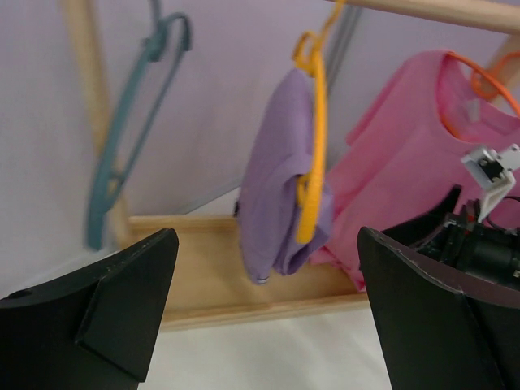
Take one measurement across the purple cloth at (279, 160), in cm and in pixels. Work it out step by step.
True span: about 27.5 cm
Edges: (272, 95), (292, 273)
Span in the image = sqrt((292 - 272)^2 + (273 - 95)^2) = 179 px
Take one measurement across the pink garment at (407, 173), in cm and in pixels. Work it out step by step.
True span: about 43.8 cm
Edges: (337, 265), (471, 90)
Span in the image = sqrt((471 - 337)^2 + (265 - 90)^2) = 220 px
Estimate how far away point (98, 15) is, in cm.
40.1
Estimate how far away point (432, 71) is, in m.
0.518
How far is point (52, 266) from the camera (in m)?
0.617
